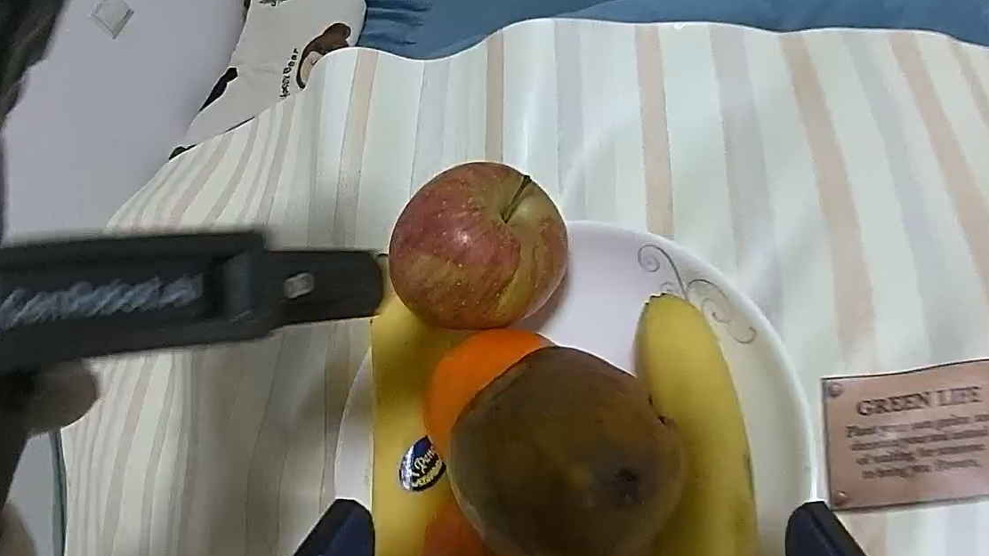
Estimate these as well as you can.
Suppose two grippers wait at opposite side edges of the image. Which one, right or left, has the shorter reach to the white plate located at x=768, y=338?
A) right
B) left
A
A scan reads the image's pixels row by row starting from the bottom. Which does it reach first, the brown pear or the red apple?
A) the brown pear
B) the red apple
A
